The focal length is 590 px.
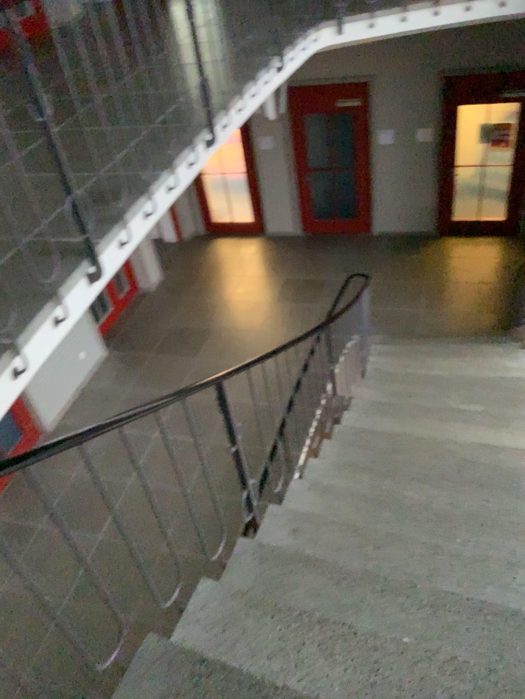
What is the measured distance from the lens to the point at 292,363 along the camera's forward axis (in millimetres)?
2932

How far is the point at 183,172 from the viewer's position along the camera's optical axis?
3215 millimetres

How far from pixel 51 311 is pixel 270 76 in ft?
9.76

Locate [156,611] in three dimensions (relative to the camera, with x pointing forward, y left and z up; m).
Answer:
(1.88, 0.34, -0.87)

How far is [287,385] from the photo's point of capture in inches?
113

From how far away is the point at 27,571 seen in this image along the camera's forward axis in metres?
1.33

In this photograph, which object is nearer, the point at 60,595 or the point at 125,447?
the point at 60,595

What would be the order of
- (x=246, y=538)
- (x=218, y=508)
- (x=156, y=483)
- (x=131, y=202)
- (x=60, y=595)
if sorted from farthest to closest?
(x=131, y=202), (x=246, y=538), (x=218, y=508), (x=156, y=483), (x=60, y=595)

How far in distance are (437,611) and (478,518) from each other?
2.64 feet

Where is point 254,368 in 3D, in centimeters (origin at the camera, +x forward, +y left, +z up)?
(244, 3, -11)

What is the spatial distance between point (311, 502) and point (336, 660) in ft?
3.42

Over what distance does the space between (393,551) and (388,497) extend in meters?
0.53

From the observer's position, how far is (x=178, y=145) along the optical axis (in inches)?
128

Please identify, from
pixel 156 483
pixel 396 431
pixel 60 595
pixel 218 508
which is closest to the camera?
pixel 60 595

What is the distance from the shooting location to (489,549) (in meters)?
2.52

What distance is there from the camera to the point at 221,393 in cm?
215

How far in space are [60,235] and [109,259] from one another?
0.25m

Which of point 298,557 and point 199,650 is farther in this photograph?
point 298,557

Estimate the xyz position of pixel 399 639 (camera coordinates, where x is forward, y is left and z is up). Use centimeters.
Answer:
(191, -45, -97)

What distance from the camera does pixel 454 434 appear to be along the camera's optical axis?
155 inches

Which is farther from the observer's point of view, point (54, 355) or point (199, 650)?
point (54, 355)

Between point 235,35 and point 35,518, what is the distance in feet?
10.9

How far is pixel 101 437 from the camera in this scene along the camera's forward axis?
1533 mm
